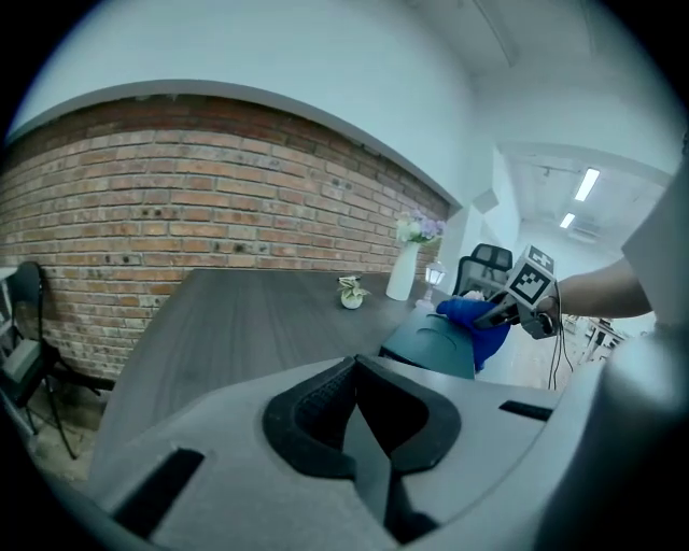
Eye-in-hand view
Prompt: Need to know if pixel column 230, row 258 is further from the camera than pixel column 268, row 312. Write 1 for yes and 0 for no.
Response: 1

Prompt: Where along the depth axis is pixel column 275, row 251, counting from the camera? Reply in plain English.
Response: In this image, the depth of pixel column 275, row 251 is roughly 666 millimetres.

Prompt: Tell me the distance from the viewpoint to pixel column 279, row 308. Reply in plain English.
Response: Pixel column 279, row 308 lies at roughly 402 millimetres from the camera.

Prompt: If I'm looking through this camera, how far away is pixel column 470, row 285? Reply in plain English.
Response: The camera is separated from pixel column 470, row 285 by 1188 millimetres.

Prompt: Checking: how far is pixel column 252, row 296 from pixel column 275, row 285? Reply in plain English.
Response: Measured point to point, pixel column 252, row 296 and pixel column 275, row 285 are 110 millimetres apart.

Prompt: How distant is pixel column 275, row 251 from pixel column 268, row 312? Reply in plain English.
Response: The segment joining pixel column 268, row 312 and pixel column 275, row 251 has a length of 373 millimetres.

Prompt: Do you think pixel column 252, row 296 or pixel column 275, row 285 is closer to the camera? Reply in plain English.
Response: Between pixel column 252, row 296 and pixel column 275, row 285, the one that comes first in depth is pixel column 252, row 296.

